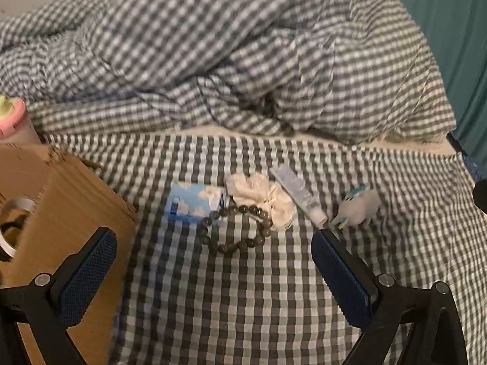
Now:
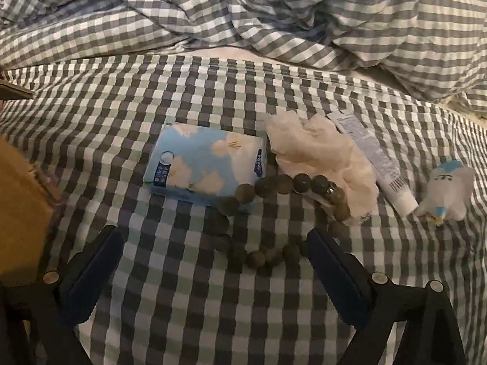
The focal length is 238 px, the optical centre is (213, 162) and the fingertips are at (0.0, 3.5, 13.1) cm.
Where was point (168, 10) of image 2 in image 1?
[169, 104]
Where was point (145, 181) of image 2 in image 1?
[165, 212]
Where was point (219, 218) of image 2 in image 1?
[203, 229]
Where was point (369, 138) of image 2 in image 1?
[296, 180]
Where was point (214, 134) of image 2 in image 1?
[200, 187]
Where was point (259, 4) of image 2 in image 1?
[228, 95]
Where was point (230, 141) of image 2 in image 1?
[208, 190]
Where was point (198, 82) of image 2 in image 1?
[190, 154]
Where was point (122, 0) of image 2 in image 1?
[137, 95]
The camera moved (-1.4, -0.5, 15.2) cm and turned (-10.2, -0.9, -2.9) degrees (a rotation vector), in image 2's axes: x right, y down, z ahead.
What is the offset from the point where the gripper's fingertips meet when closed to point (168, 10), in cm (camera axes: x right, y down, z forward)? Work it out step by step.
Same point in image 1: (169, 104)
Lens distortion: too large to triangulate
Depth by eye ~ 21.7 cm
Right of the camera ~ -4.9 cm
Down from the camera ~ -16.7 cm
From the fingertips = (right, down, depth) - fingertips = (-4.9, -16.7, 21.7) - (0.0, 3.5, 13.1) = (-4.9, -20.2, 8.6) cm
Between the fingers? no
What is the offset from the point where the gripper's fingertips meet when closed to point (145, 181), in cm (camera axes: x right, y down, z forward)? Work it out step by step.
Same point in image 1: (165, 212)
Lens distortion: small
With the camera's turn undone = (165, 212) rotated by (10.2, 0.9, 2.9) degrees = (168, 167)
Disparity in x = 168 - 145 = 23 px
Pixels from centre = 168 - 213 = -45 px
Depth = (focal length * move right - pixels from centre * move ahead) / disparity = (238 * (-1.4) - (-45) * 15.2) / 23 = (-333.2 - (-684)) / 23 = 350.8 / 23 = 15.3 cm
Right of the camera ~ -4.5 cm
Down from the camera ~ 1.3 cm
From the fingertips = (right, down, depth) - fingertips = (-4.5, 1.3, 15.3) - (0.0, 3.5, 13.1) = (-4.5, -2.2, 2.2) cm
Between the fingers? no
